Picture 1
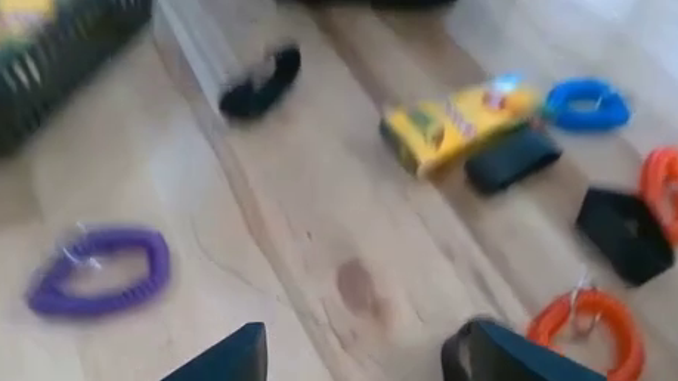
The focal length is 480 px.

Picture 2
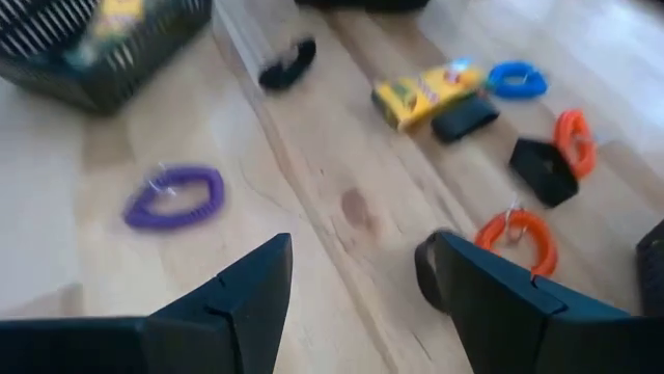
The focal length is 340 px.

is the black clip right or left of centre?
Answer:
right
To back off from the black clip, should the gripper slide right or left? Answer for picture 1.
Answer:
left
